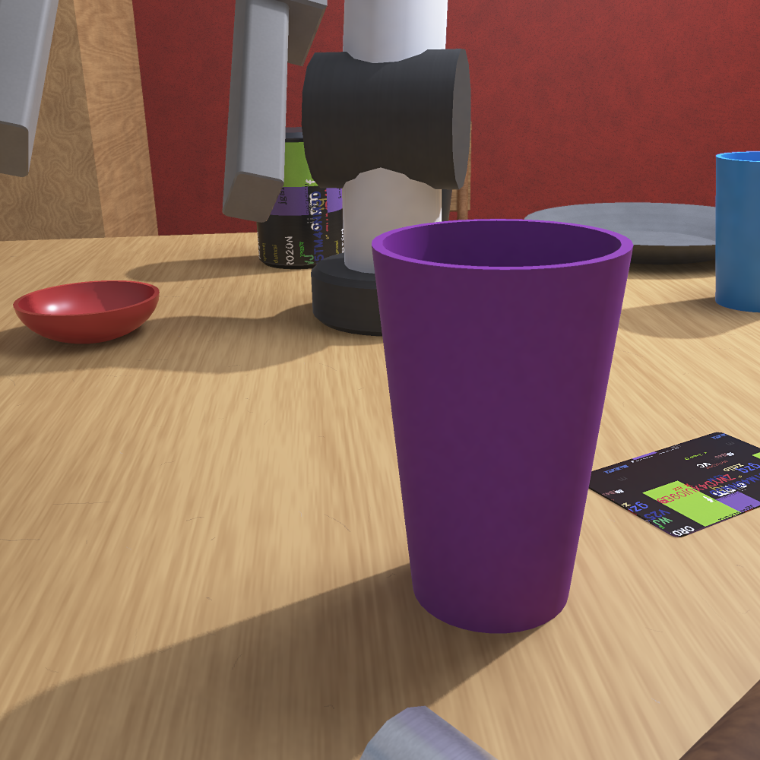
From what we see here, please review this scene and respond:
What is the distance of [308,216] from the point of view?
2.256 ft

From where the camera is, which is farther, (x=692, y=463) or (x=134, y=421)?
(x=134, y=421)

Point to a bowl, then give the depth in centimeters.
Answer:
(87, 302), 56.7 centimeters

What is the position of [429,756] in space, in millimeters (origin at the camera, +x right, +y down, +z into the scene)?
(10, 76, 170)

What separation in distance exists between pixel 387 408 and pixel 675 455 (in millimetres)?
135

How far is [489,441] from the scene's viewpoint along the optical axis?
0.723 ft

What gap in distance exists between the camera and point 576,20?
258.3cm

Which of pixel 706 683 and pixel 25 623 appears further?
pixel 25 623

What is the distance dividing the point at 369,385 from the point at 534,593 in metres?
0.214

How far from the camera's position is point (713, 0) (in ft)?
8.501

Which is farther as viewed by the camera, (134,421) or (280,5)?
(134,421)

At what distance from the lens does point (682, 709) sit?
0.217 m

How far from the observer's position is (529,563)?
0.238 meters

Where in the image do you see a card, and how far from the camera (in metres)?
(685, 483), 0.332 metres

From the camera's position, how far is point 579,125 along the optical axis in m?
2.692

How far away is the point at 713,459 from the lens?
351mm

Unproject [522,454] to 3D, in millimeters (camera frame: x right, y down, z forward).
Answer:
(37, 19, 222)

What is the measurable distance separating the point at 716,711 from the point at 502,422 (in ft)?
0.302

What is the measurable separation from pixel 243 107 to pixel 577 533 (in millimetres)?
156
